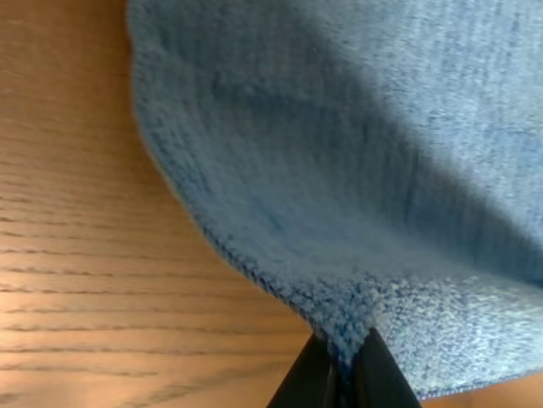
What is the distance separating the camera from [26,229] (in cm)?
17.1

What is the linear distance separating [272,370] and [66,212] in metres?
0.112

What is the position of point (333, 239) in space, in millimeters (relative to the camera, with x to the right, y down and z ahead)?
(26, 14, 186)

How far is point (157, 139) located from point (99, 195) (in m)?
0.029

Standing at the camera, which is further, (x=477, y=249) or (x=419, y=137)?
(x=477, y=249)

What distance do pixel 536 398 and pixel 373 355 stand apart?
29.2cm

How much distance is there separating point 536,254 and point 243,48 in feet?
0.669

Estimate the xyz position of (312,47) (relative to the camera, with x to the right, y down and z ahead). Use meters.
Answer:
(0.017, -0.065, 0.186)

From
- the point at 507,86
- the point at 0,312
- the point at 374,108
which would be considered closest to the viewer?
the point at 0,312

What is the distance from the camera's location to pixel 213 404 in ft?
0.690

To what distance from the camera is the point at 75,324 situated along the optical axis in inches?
7.22

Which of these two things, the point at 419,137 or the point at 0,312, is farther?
the point at 419,137

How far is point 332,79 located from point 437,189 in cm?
7.9

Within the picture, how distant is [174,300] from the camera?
0.194 meters

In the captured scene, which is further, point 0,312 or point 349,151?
point 349,151

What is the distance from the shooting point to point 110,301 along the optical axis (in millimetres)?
186

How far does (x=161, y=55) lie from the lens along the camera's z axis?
171 mm

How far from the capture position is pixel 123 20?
0.165 m

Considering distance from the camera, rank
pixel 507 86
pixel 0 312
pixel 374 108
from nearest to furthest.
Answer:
pixel 0 312, pixel 374 108, pixel 507 86

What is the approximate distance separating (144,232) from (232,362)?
0.233ft

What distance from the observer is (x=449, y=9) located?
203 millimetres

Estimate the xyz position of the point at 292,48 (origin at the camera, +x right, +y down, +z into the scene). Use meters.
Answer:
(0.009, -0.063, 0.184)

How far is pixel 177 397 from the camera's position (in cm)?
20.4
